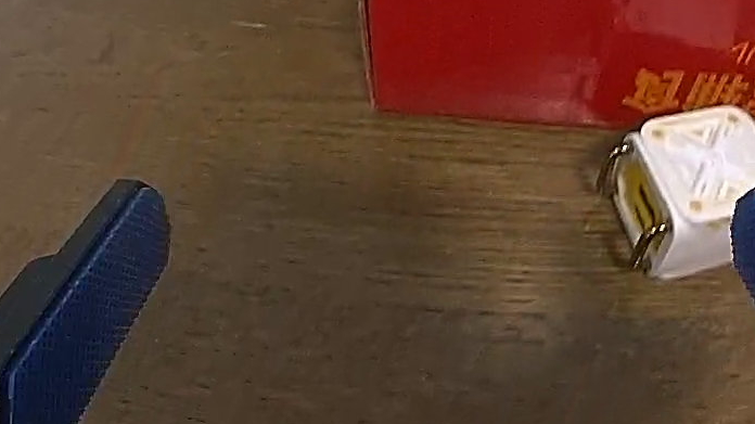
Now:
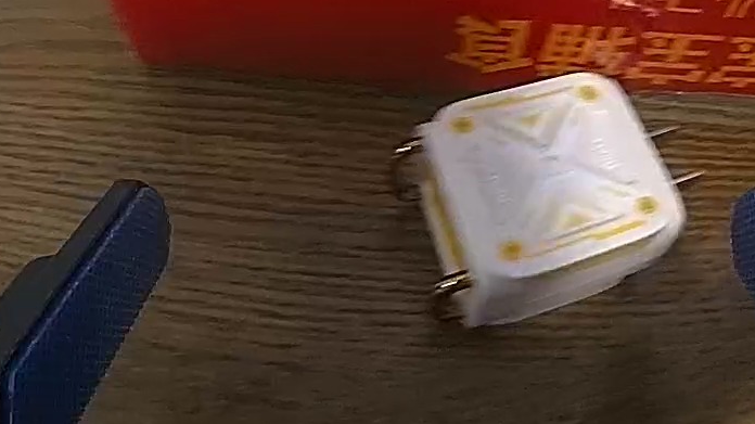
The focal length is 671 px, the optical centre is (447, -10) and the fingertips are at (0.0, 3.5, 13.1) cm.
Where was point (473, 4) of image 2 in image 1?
[641, 61]
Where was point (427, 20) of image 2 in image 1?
[605, 74]
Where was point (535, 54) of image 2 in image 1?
[682, 97]
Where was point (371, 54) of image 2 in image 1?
[567, 99]
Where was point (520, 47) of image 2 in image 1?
[673, 91]
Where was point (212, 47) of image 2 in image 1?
[443, 95]
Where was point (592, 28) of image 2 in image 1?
[722, 76]
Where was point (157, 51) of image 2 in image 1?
[393, 100]
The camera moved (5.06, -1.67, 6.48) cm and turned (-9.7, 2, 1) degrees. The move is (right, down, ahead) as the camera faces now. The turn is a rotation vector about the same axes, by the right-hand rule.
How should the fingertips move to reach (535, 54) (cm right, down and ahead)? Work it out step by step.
Match in image 1: (682, 97)
Lens distortion: too large to triangulate
Depth ≈ 15.2 cm
Right of the camera = (x - centre x) × depth / focal length = (535 - 447) × 15.2 / 671 = 2.0 cm
Down from the camera = (y - centre y) × depth / focal length = (54 - (-10)) × 15.2 / 671 = 1.4 cm
From the fingertips = (right, down, depth) - fingertips = (2.0, 1.4, 15.2) - (0.0, 3.5, 13.1) = (2.0, -2.1, 2.1) cm
Between the fingers? no
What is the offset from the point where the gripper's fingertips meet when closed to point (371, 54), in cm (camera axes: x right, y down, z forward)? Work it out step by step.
Match in image 1: (567, 99)
Lens distortion: small
Corrected for the turn = (567, 99) rotated by (9.7, -2, -1) degrees = (542, -18)
Shift in x = 542 - 371 = 171 px
Pixels from centre = 542 - 447 = 95 px
Depth = (focal length × move right - pixels from centre × move ahead) / shift = (671 × 5.06 - 95 × 6.48) / 171 = (3395.26 - 615.6) / 171 = 2779.66 / 171 = 16.3 cm
Right of the camera = (x - centre x) × depth / focal length = (371 - 447) × 16.3 / 671 = -1.8 cm
Down from the camera = (y - centre y) × depth / focal length = (54 - (-10)) × 16.3 / 671 = 1.6 cm
From the fingertips = (right, down, depth) - fingertips = (-1.8, 1.6, 16.3) - (0.0, 3.5, 13.1) = (-1.8, -1.9, 3.2) cm
Between the fingers? no
